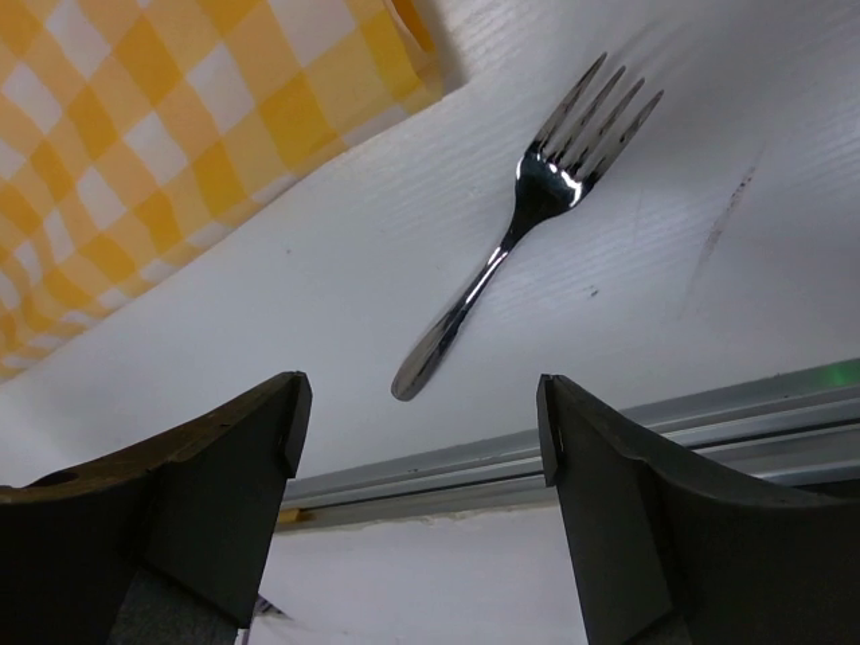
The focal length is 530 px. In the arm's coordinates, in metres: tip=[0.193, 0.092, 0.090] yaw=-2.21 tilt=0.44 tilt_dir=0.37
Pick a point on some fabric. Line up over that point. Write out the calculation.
Fabric: pixel (159, 120)
Going straight down, the gripper lands at: (502, 255)
Offset right in the picture ≈ -0.148 m
Offset up in the picture ≈ 0.041 m
Picture right, in the arm's axes = (cos(yaw), sin(yaw)) = (cos(-2.21), sin(-2.21)) = (-0.597, -0.803)
Picture up, in the arm's axes = (-sin(yaw), cos(yaw)) = (0.803, -0.597)
Move = offset right × picture right + offset up × picture up = -0.148 × (-0.597, -0.803) + 0.041 × (0.803, -0.597) = (0.121, 0.094) m
Target = tip + move = (0.193, 0.092) + (0.121, 0.094) = (0.314, 0.186) m
Distance to move = √(0.121² + 0.094²) = 0.153 m
Already lined up (within 0.02 m)? 0.153 ≥ 0.02, so no
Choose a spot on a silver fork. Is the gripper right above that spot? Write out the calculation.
Silver fork: pixel (556, 178)
Going straight down, the gripper lands at: (502, 255)
Offset right in the picture ≈ 0.017 m
Offset up in the picture ≈ 0.035 m
Picture right, in the arm's axes = (cos(yaw), sin(yaw)) = (cos(-2.21), sin(-2.21)) = (-0.597, -0.803)
Picture up, in the arm's axes = (-sin(yaw), cos(yaw)) = (0.803, -0.597)
Move = offset right × picture right + offset up × picture up = 0.017 × (-0.597, -0.803) + 0.035 × (0.803, -0.597) = (0.018, -0.035) m
Target = tip + move = (0.193, 0.092) + (0.018, -0.035) = (0.211, 0.057) m
Distance to move = √(0.018² + (-0.035)²) = 0.039 m
Lined up (within 0.02 m)? 0.039 ≥ 0.02, so no
